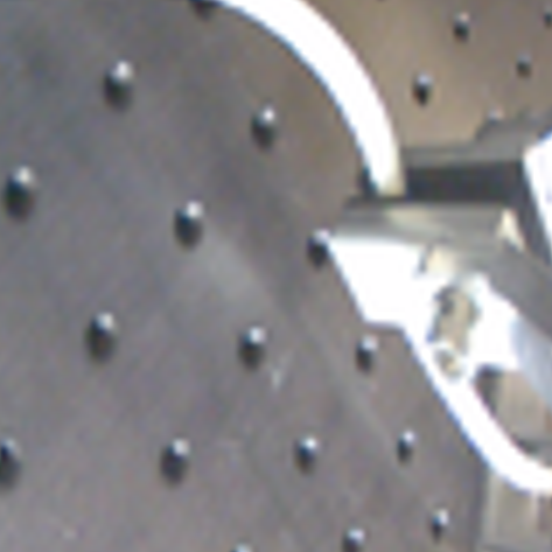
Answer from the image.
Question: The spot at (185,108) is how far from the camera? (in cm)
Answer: 14.0cm.

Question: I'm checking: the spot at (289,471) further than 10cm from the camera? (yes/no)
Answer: Yes.

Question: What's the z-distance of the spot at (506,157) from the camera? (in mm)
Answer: 121mm.

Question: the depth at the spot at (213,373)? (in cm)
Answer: 14.5cm.

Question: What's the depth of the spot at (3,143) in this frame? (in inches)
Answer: 4.6in.

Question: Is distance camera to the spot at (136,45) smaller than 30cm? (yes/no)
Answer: Yes.

